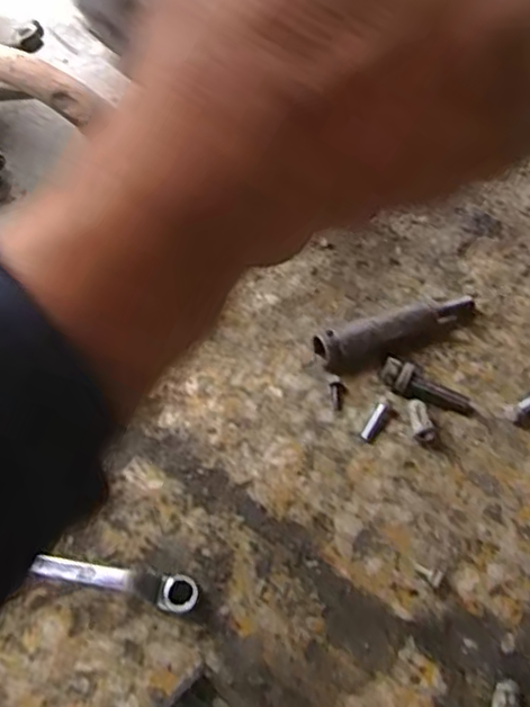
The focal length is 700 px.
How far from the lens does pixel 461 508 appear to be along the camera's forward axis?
0.401 m

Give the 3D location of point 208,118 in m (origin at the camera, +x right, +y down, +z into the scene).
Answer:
(-0.010, -0.043, 0.123)

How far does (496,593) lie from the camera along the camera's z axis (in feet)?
1.226

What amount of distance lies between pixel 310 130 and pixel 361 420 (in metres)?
0.322

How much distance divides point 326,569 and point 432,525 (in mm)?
64

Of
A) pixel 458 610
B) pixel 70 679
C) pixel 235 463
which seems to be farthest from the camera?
pixel 235 463

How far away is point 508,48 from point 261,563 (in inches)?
11.97

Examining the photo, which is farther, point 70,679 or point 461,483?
point 461,483

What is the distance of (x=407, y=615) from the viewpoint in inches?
14.38

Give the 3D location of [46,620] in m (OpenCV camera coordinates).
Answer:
(-0.107, 0.129, 0.349)

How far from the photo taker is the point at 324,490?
40.1 cm

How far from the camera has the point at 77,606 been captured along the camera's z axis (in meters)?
0.354

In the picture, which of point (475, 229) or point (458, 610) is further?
point (475, 229)

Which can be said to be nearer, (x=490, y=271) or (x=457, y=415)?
(x=457, y=415)

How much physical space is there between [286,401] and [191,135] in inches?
12.57

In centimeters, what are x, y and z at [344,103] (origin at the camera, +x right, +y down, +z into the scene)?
(1.4, -4.5, 12.2)

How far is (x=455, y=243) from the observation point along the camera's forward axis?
1.745ft

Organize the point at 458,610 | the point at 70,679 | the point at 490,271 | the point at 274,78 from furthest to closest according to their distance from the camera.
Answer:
1. the point at 490,271
2. the point at 458,610
3. the point at 70,679
4. the point at 274,78

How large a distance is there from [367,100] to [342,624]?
0.972 ft

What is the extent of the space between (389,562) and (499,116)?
0.964ft

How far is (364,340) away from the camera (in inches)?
17.47

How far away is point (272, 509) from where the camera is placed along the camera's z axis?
393 mm

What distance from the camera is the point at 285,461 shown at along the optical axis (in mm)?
410
